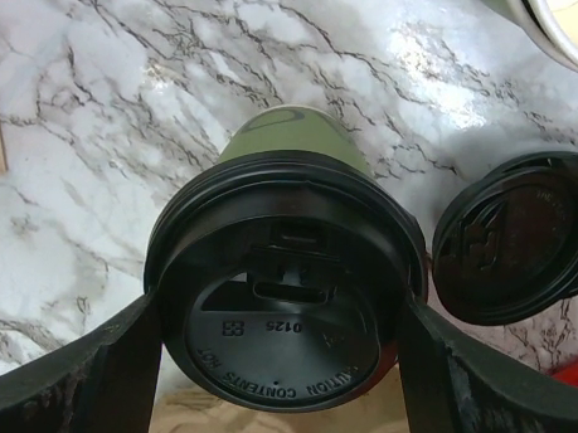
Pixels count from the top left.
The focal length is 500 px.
| viewer distance to point <48, 202> | 29.1 cm. |
| viewer distance to point <221, 203> | 13.2 cm. |
| viewer distance to point <306, 431> | 28.1 cm. |
